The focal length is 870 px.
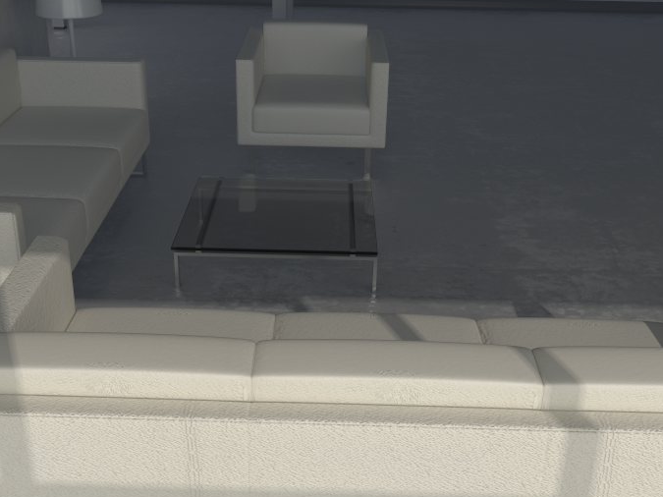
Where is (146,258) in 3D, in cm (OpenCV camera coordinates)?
(-76, 4, 356)

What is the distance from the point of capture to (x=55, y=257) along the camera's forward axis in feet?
7.44

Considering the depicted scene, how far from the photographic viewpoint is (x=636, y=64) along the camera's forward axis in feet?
22.2

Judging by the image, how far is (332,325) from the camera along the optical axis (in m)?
2.40

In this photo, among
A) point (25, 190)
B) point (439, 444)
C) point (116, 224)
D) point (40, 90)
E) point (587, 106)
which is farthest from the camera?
point (587, 106)

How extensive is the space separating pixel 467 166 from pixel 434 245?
1.01m

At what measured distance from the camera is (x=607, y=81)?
20.6ft

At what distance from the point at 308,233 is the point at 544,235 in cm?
114

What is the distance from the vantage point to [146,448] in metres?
1.70

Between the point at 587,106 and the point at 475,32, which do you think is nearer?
the point at 587,106

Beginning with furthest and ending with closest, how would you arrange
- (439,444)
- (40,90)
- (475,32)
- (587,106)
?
1. (475,32)
2. (587,106)
3. (40,90)
4. (439,444)

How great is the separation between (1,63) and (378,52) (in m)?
1.81

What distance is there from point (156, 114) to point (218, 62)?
136 cm

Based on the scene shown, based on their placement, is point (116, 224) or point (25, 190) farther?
point (116, 224)

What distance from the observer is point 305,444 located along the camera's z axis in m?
1.69

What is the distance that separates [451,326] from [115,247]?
1765 mm

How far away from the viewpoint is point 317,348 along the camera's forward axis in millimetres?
1778

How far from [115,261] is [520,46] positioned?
4758mm

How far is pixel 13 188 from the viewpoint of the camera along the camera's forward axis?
3.23 m

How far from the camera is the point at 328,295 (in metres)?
3.33

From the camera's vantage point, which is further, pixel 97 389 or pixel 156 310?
pixel 156 310

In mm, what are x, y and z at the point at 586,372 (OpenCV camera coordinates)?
(501, 243, 1733)

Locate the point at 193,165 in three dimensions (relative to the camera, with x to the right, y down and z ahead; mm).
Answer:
(-722, -436, 4543)
